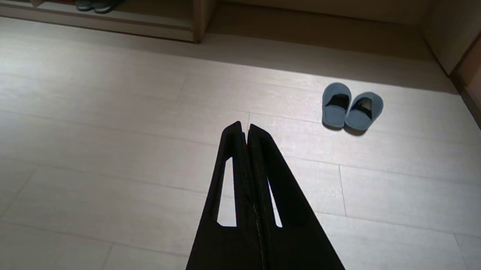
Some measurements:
(1) How wide should I open the fingers to get around the grey slipper at (336, 94) (inches)?
Solution: About 3.8 inches, judging by the image.
(2) How far is the grey slipper at (336, 94) from me, looking through this camera (inches)?
Solution: I'd estimate 45.1 inches.
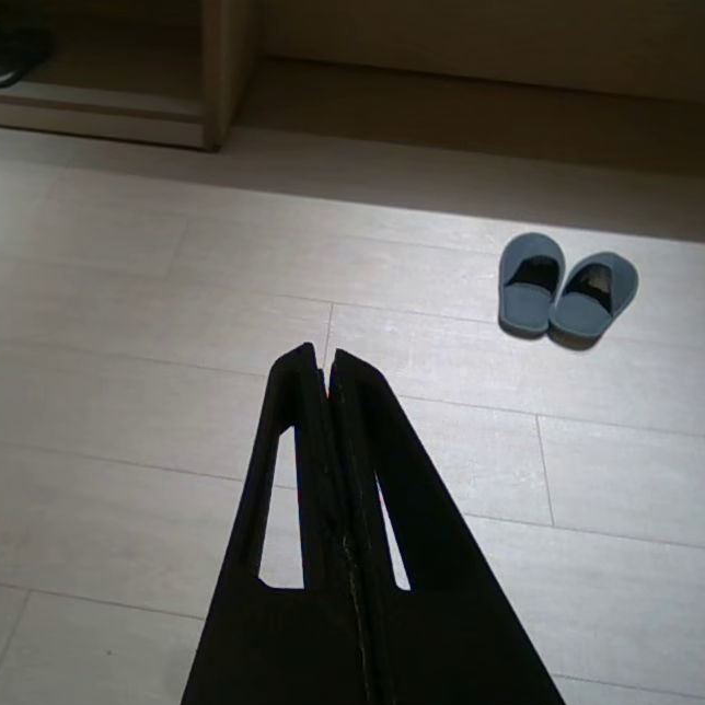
(3) How far is the grey slipper at (532, 258) from me, looking through this camera (inches)?
Solution: I'd estimate 46.4 inches.
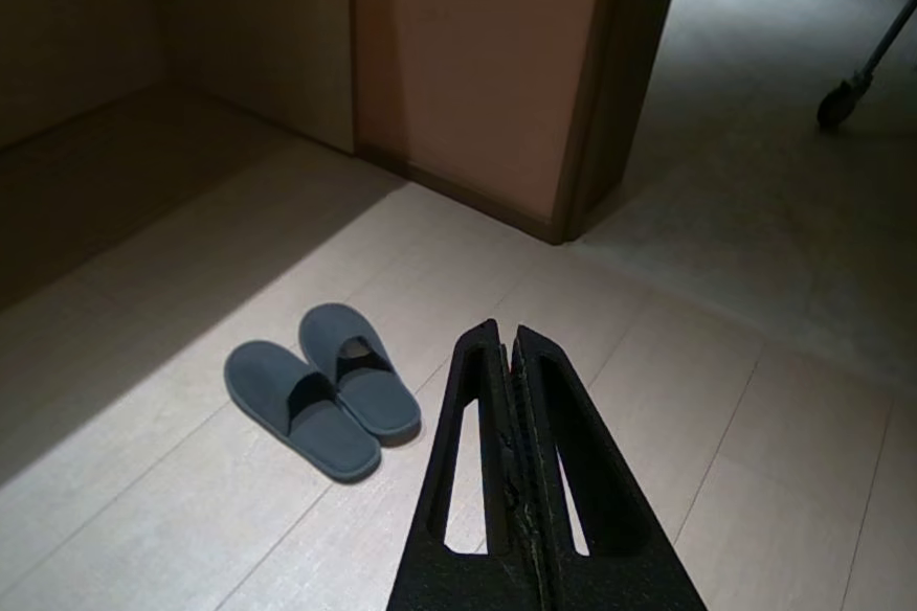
(4) How far is the grey slipper at (282, 392) from me, looking through this camera (inches)?
Solution: I'd estimate 34.6 inches.
